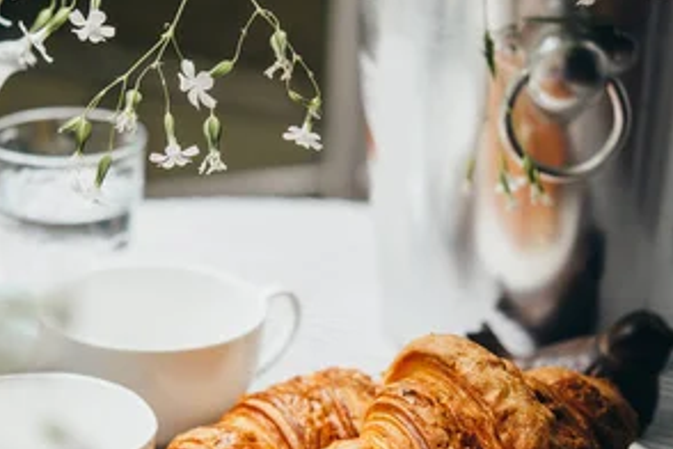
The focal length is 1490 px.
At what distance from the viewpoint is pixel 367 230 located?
1372 mm

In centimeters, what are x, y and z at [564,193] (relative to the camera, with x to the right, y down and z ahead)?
(16, -2, 105)

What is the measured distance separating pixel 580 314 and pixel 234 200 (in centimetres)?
46

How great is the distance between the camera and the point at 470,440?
78cm

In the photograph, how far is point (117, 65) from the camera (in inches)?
153

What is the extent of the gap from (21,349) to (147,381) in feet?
1.71

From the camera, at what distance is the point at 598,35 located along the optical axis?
1.00 metres

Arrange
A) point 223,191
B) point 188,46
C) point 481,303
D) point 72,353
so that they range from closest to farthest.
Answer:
point 72,353
point 481,303
point 223,191
point 188,46

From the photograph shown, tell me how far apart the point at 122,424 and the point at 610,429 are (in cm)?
29

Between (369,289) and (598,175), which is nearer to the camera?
(598,175)

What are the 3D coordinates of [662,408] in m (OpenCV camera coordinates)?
(0.23, 0.13, 1.07)

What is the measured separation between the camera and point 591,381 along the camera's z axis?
0.90m

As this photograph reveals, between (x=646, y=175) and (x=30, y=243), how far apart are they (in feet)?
1.51

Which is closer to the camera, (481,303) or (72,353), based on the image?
(72,353)

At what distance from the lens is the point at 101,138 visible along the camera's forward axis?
1.24m

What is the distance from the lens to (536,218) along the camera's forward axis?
1.06 meters

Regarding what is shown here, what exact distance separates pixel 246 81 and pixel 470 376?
3.10 meters

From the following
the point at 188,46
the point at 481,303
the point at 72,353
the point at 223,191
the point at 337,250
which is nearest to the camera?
the point at 72,353

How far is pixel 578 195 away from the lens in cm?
105

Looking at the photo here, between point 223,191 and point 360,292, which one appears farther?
point 223,191

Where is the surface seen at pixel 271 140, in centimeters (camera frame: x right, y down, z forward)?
(-15, -20, 352)

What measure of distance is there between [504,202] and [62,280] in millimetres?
314

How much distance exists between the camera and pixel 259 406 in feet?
2.85
